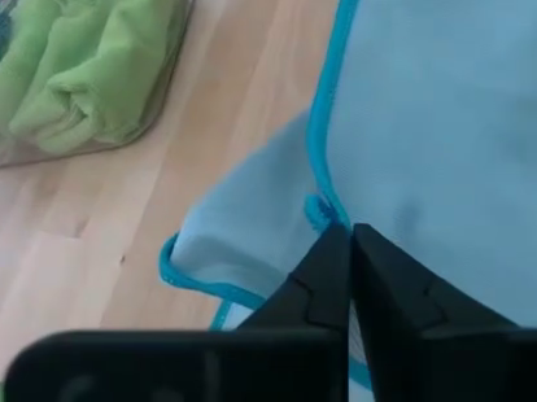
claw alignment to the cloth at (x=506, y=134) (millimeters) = 61 to the right, 16 up
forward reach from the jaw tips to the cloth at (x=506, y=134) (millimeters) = 53
